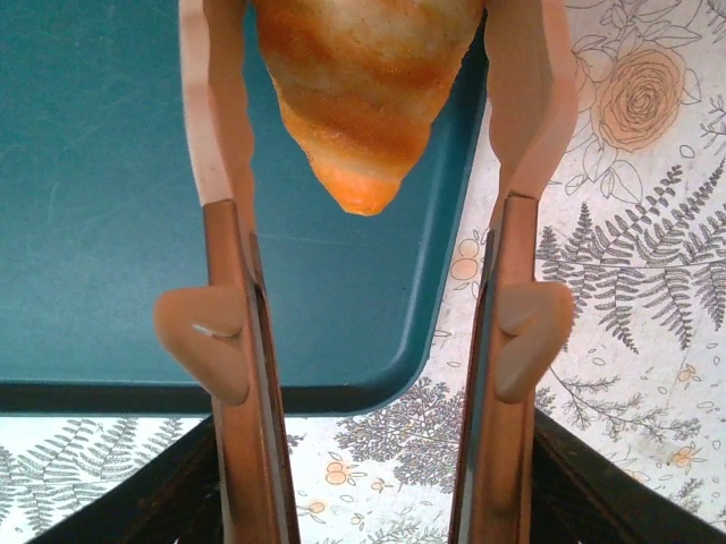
**Question:** Checking: how far is the golden croissant from my camera right now?
**Answer:** 11.9 centimeters.

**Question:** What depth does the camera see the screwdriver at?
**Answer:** This photo doesn't show any screwdriver.

